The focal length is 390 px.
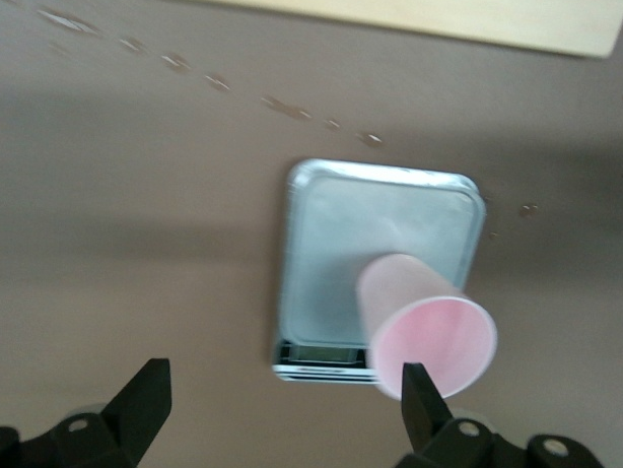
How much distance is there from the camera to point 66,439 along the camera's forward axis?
0.332 feet

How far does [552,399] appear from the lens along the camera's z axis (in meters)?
0.419

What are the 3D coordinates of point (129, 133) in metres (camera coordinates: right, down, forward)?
(-0.136, -0.075, 0.291)

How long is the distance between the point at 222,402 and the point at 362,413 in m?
0.144

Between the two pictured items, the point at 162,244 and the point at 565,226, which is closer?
the point at 162,244

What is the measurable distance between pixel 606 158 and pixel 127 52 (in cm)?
38.4

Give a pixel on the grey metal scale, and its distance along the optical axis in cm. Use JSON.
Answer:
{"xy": [319, 251], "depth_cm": 29.5}

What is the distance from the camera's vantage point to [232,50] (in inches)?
10.87

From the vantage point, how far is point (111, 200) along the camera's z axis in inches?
12.15

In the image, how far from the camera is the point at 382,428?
0.416 m

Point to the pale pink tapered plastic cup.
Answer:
(430, 326)

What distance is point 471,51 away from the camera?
0.944ft

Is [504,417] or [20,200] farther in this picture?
[504,417]

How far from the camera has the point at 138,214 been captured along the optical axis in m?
0.314

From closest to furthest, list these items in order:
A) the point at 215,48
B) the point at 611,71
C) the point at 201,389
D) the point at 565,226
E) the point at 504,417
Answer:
the point at 215,48
the point at 611,71
the point at 565,226
the point at 201,389
the point at 504,417

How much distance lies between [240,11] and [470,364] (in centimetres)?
27.8

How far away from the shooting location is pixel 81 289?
33.4 cm

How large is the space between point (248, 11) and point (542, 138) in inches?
9.70

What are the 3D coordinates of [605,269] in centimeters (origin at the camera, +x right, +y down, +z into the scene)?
(27.5, 3.3, 36.5)
